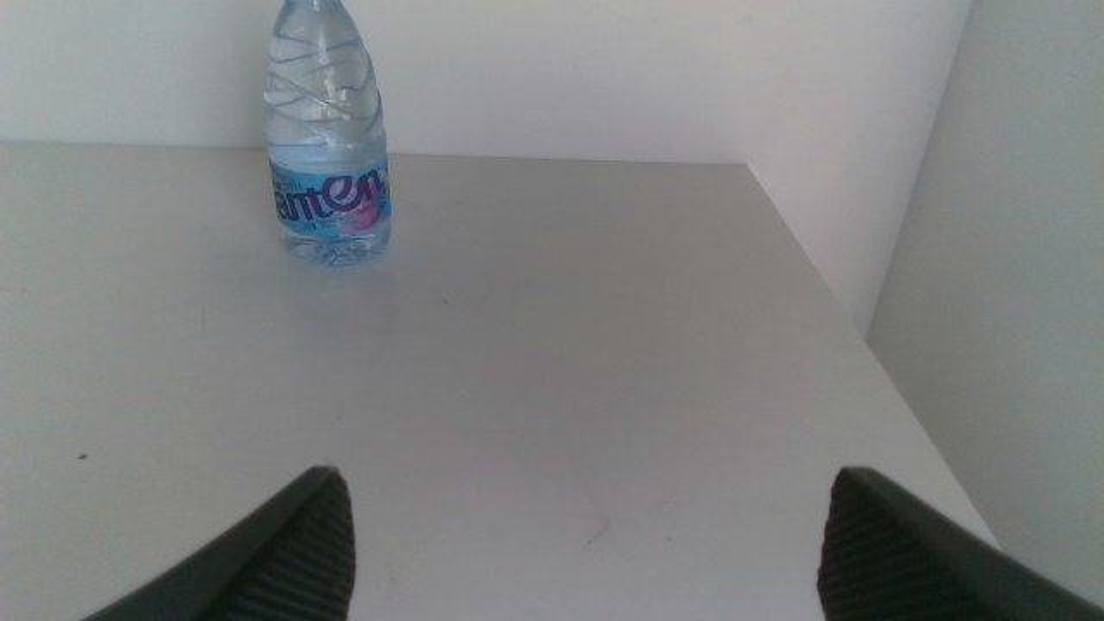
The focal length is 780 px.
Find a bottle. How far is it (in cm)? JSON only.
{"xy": [323, 104], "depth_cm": 42.5}
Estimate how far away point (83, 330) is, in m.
0.406
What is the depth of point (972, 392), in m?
0.599
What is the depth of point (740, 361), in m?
0.411
